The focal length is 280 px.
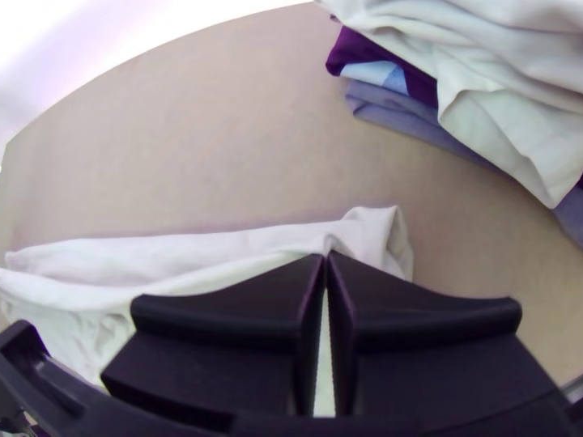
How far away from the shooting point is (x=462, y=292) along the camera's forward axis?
0.165m

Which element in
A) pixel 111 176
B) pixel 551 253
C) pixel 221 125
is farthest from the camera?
pixel 111 176

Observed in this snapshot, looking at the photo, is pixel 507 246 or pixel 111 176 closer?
pixel 507 246

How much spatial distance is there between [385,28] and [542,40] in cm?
9.8

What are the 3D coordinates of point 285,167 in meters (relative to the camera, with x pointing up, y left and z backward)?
(0.039, 0.005, -0.211)

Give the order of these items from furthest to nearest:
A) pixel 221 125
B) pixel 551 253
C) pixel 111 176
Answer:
pixel 111 176
pixel 221 125
pixel 551 253

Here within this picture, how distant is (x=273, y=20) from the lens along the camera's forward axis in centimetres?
24.5

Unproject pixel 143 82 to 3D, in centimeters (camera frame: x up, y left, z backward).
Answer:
(15.7, 18.7, -27.5)

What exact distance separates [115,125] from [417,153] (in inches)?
12.85

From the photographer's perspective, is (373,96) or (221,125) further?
(221,125)

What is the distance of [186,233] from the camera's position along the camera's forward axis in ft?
0.731

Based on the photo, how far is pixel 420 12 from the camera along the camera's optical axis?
0.103m

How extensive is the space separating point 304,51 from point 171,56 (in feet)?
0.561

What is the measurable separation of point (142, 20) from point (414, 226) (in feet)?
1.490

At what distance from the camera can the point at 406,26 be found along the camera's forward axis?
11.6 centimetres

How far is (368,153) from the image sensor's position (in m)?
0.197

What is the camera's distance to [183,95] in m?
0.252

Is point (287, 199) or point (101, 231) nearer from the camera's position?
point (287, 199)

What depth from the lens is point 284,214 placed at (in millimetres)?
205

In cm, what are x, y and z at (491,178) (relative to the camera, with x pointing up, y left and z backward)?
(2.7, -15.1, -17.0)

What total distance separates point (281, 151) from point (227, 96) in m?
0.083

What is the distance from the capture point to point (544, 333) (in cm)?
13.8

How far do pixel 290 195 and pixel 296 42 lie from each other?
15.5 centimetres
